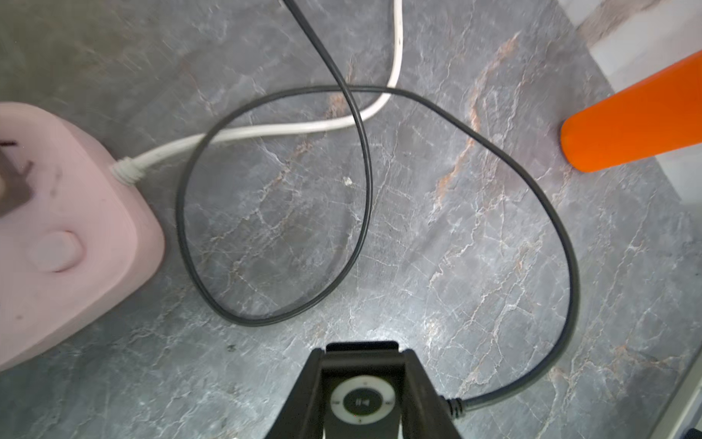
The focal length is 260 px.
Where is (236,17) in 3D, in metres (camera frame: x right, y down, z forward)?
(-0.078, -0.130, 0.178)

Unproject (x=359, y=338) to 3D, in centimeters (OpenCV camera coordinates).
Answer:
(0.6, 7.4, 17.2)

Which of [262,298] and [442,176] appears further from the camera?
[442,176]

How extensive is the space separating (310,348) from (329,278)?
4.2 centimetres

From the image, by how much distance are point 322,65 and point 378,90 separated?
4.4cm

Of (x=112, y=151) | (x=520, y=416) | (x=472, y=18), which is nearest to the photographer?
(x=112, y=151)

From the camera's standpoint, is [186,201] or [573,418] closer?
[186,201]

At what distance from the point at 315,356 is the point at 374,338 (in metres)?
0.102

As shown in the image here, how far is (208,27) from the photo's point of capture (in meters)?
0.174

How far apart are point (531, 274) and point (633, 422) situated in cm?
15.2

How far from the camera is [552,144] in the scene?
0.224 metres

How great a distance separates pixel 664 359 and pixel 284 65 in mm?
403

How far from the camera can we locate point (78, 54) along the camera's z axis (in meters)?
0.157

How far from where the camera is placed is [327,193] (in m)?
0.178

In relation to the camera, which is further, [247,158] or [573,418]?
[573,418]

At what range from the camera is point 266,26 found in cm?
18.1

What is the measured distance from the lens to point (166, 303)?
0.152 m

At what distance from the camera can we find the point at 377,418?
0.064 m

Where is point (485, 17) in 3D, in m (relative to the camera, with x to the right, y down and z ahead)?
(0.122, -0.171, 0.225)

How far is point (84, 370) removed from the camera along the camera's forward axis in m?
0.142

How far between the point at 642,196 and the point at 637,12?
7.82 inches

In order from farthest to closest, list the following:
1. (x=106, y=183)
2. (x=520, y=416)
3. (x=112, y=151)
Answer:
(x=520, y=416) → (x=112, y=151) → (x=106, y=183)

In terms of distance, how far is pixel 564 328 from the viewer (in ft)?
0.671
